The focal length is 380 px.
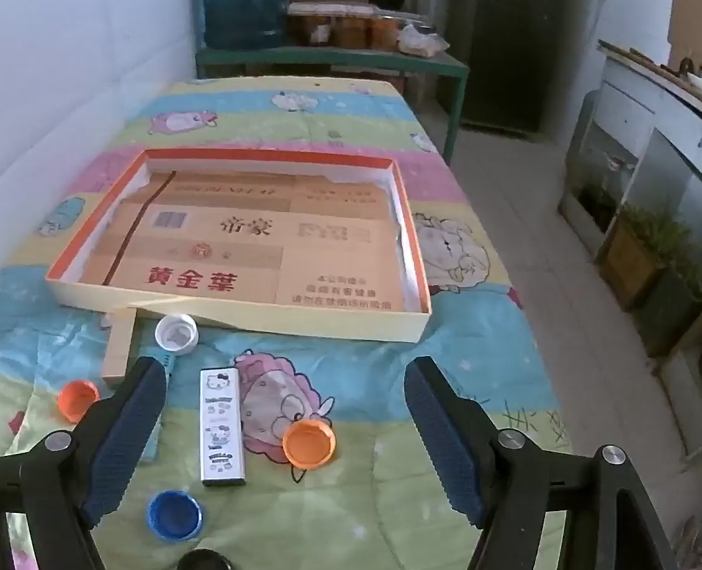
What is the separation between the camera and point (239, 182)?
407mm

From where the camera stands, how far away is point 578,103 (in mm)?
1779

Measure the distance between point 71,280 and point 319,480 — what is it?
0.26 meters

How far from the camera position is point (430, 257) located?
35.6 centimetres

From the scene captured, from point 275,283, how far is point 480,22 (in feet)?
6.64

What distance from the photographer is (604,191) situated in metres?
1.27

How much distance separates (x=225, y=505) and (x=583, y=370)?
3.490ft

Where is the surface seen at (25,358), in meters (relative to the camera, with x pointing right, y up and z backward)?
(-0.248, -0.064, -0.215)

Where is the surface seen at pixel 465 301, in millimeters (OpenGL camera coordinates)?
(99, -15, -320)

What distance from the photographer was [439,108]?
2239mm

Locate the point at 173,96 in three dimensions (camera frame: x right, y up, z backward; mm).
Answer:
(-341, 374, -631)

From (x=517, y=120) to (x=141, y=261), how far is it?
232.4 centimetres

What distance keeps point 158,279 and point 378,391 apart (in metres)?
0.20

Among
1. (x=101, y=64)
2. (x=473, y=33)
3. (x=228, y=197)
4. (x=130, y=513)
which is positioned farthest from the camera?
(x=473, y=33)

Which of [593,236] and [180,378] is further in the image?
[593,236]

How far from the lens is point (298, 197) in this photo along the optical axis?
393 millimetres

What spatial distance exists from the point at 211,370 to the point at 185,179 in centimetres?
26.6

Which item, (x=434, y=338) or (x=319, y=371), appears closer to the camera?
(x=319, y=371)

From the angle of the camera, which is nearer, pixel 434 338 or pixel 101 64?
pixel 434 338

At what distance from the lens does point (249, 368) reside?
0.25 metres

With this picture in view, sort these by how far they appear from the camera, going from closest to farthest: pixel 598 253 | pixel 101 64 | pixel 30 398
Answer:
pixel 30 398, pixel 101 64, pixel 598 253

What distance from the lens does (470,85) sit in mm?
1853

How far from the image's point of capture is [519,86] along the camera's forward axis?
73.67 inches
